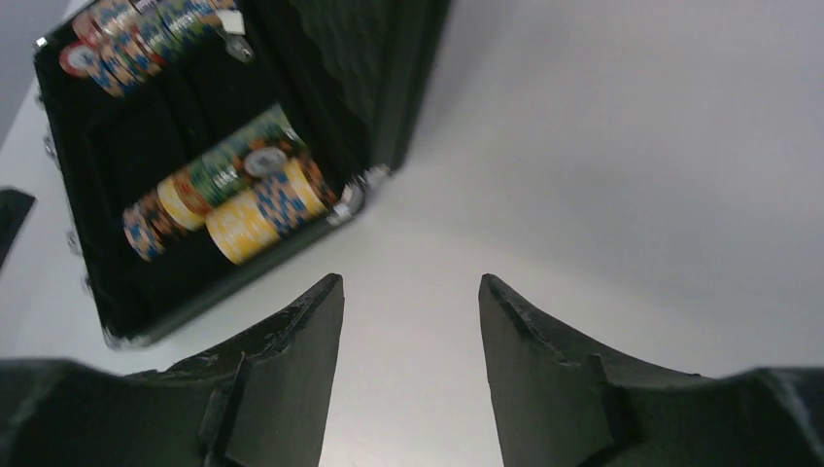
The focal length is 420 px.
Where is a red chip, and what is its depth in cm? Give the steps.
Pixel: (78, 55)
Edges: (70, 74), (83, 44)
Size in pixels = sqrt((83 - 70)^2 + (74 - 44)^2) = 33 px
True size ≈ 2.9 cm
Depth = focal length * true size / size in pixels = 420 * 2.9 / 33 = 36.9 cm
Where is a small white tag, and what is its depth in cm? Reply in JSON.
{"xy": [230, 18], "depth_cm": 32.2}
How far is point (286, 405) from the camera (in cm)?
8.4
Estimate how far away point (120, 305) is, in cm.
29.4
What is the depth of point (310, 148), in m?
0.265
